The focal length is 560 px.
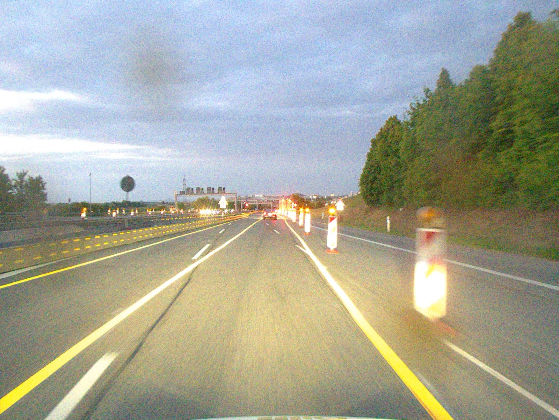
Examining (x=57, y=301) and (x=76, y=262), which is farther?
(x=76, y=262)

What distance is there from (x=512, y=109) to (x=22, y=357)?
33480mm

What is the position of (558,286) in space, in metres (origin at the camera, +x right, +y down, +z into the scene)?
(5.64, 1.48, 11.51)

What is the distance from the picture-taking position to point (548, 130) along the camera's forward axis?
87.2 ft

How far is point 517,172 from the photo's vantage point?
31.7 metres

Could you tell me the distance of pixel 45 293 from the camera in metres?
9.87

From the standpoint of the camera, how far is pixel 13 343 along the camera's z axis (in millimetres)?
6326

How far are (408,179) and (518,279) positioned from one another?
124ft

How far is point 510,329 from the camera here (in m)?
7.35

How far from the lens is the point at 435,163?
4746cm

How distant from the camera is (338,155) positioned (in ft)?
66.6

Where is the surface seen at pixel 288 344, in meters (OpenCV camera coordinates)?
(0.10, 1.44, 6.35)

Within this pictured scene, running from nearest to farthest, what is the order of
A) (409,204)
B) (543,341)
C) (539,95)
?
1. (543,341)
2. (539,95)
3. (409,204)

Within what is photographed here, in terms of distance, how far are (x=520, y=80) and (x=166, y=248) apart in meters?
19.9

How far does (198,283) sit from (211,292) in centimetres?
124

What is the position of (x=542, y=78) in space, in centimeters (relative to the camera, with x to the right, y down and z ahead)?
(1289, -614, 2776)

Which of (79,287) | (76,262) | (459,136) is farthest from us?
(459,136)

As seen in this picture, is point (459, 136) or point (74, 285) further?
point (459, 136)

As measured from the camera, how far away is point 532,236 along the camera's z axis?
25740 millimetres

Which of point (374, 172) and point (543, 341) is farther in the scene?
point (374, 172)

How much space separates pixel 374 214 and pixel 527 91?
35874 millimetres

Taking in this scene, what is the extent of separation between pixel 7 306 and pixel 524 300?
838 cm

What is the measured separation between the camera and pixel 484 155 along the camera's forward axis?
3832 centimetres
